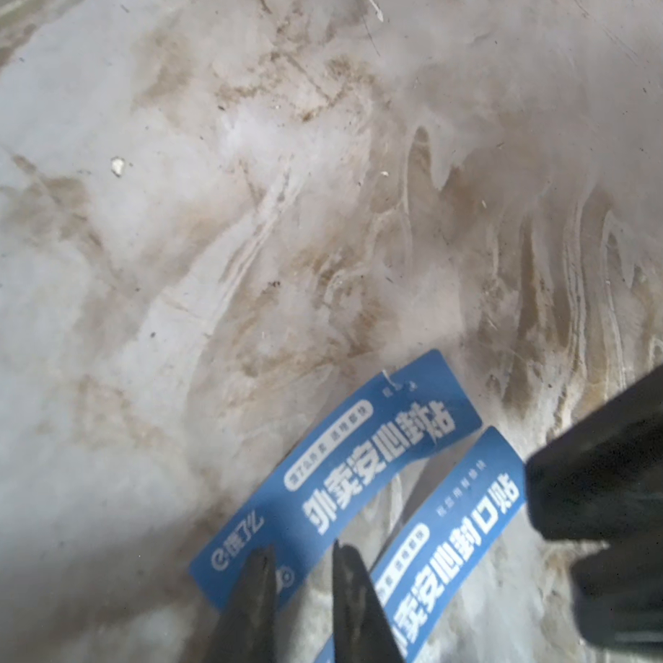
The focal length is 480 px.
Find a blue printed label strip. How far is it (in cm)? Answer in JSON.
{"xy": [408, 415], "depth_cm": 12.3}
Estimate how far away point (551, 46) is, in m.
0.214
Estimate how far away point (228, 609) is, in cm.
7.7
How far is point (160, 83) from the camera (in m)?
0.119
